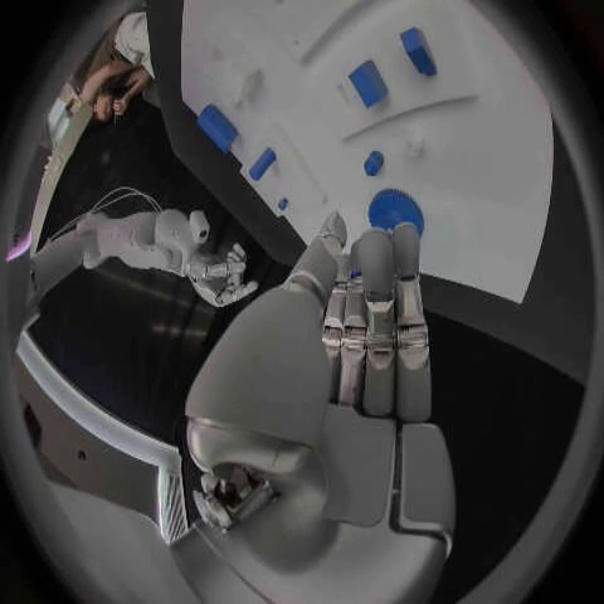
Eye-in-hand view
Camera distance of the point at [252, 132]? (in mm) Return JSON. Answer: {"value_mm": 185}
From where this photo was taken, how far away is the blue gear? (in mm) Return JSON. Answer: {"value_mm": 139}
